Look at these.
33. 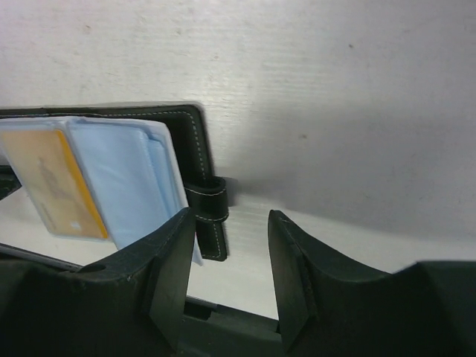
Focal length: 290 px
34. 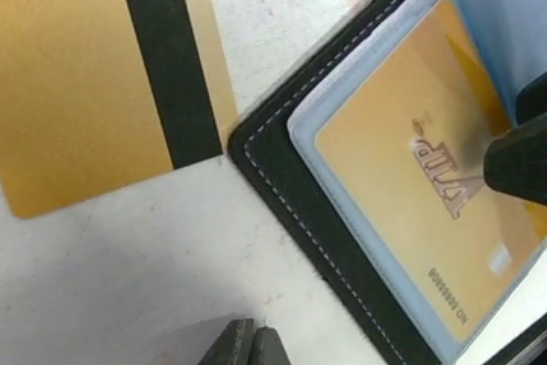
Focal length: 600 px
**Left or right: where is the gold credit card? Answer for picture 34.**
right

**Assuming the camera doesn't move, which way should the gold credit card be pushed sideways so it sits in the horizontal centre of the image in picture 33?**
right

